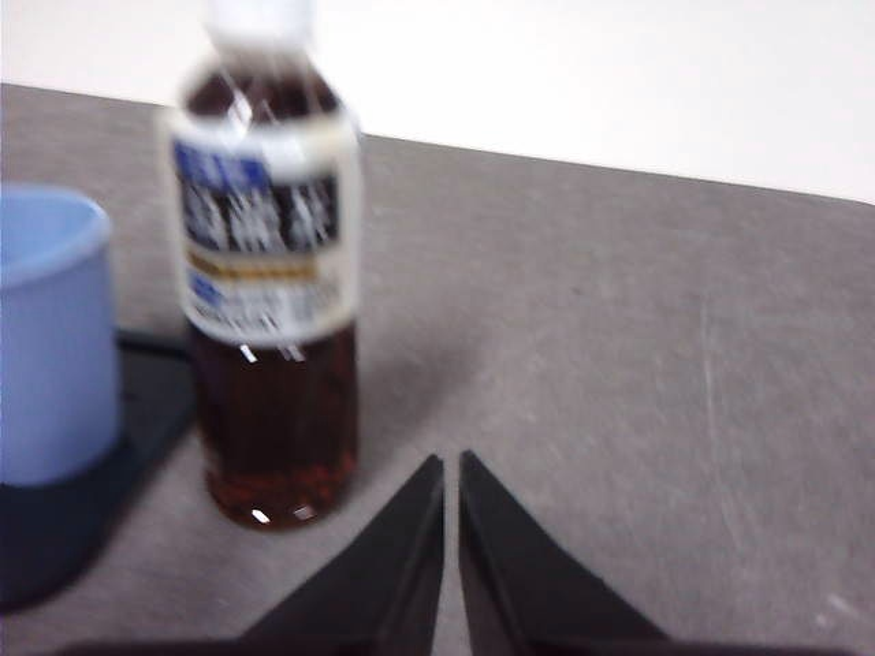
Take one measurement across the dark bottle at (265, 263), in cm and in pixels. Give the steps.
Physical span ≈ 6.0 cm
Edges: (177, 274), (360, 253)
Apparent span = sqrt((360 - 177)^2 + (274 - 253)^2) = 184 px
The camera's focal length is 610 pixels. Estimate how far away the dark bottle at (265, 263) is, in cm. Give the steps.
Depth = focal length * physical span / apparent span = 610 * 6.0 / 184 = 19.9 cm
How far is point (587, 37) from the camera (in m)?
0.621
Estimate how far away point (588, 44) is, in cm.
62.5
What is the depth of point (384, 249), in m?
0.482
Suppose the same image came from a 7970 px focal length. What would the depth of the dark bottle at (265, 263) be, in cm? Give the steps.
Depth = focal length * physical span / apparent span = 7970 * 6.0 / 184 = 259.9 cm
